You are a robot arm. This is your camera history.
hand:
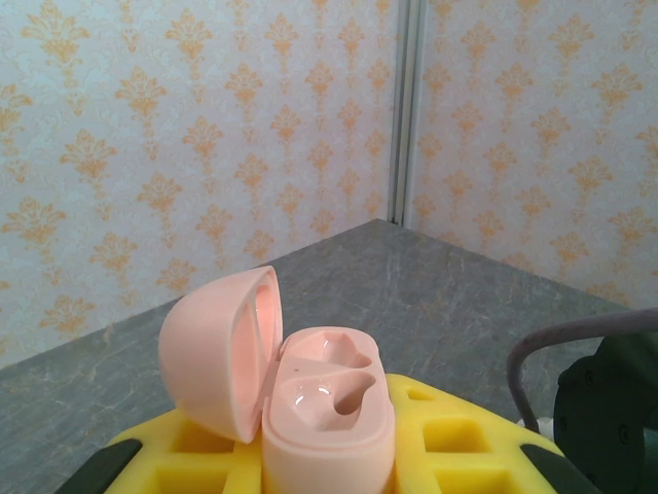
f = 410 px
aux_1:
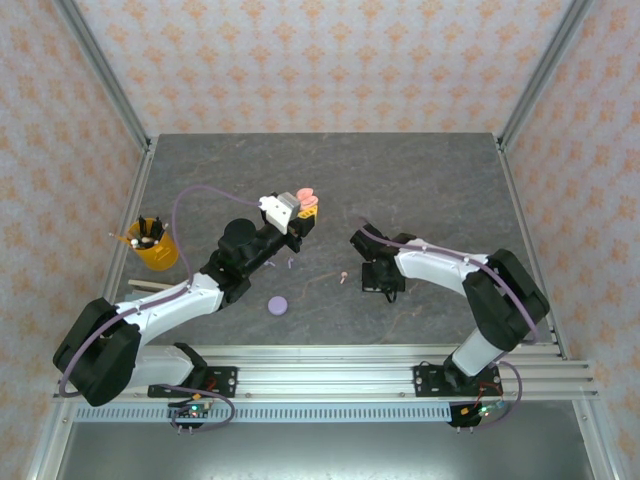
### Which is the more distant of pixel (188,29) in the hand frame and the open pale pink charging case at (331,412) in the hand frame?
Pixel (188,29) in the hand frame

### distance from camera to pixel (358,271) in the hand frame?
Approx. 65.6cm

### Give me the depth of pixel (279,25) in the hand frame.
Approx. 56.9cm

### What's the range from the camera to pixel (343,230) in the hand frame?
Approx. 80.4cm

